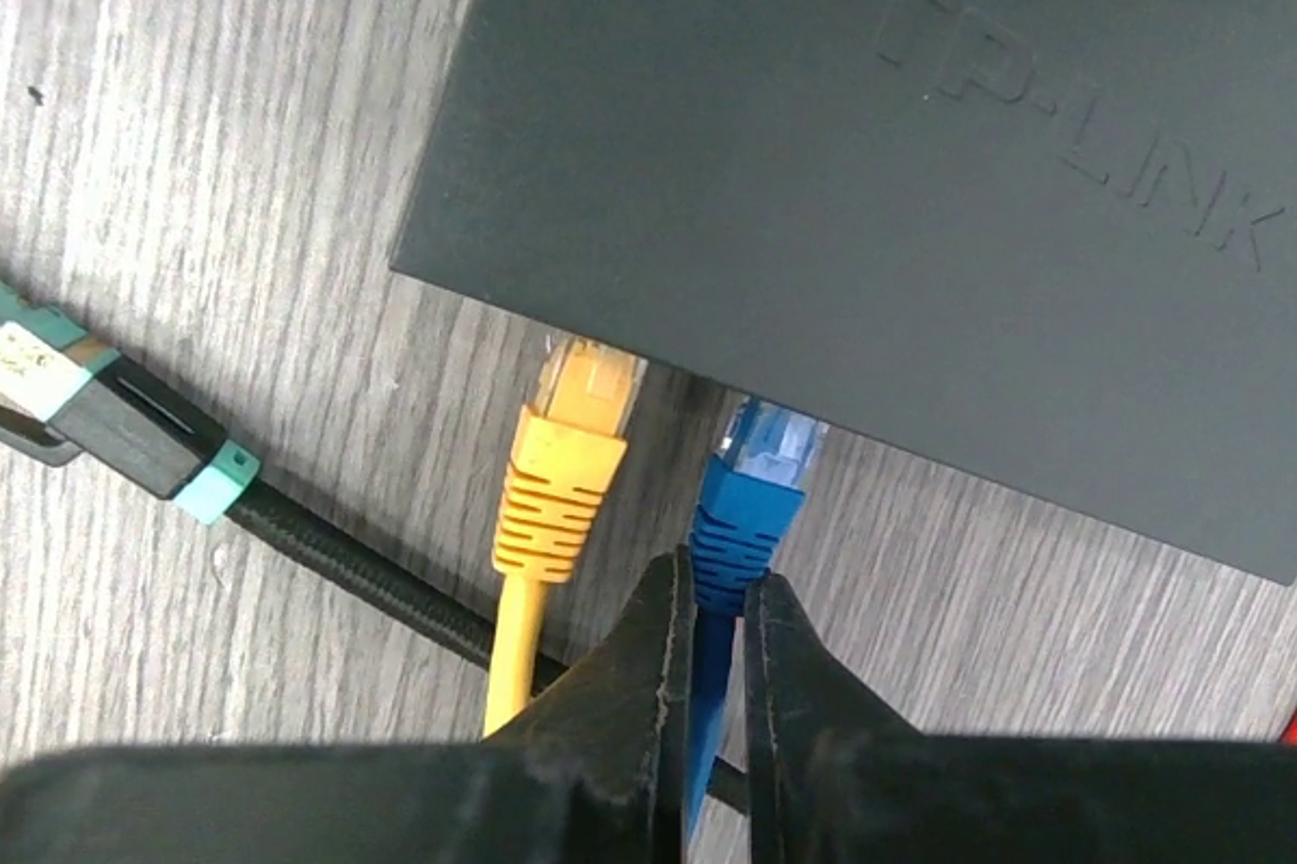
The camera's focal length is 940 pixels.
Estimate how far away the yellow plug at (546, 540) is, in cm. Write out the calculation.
Actual span: about 1.2 cm
Endpoints: (496, 528), (580, 549)
Span in pixels = sqrt((580 - 496)^2 + (549 - 528)^2) = 87 px
Distance from the camera = focal length * actual span / span in pixels = 940 * 1.2 / 87 = 13.0 cm
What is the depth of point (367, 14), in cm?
11.5
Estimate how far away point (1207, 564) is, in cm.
19.4
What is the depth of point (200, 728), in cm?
13.4
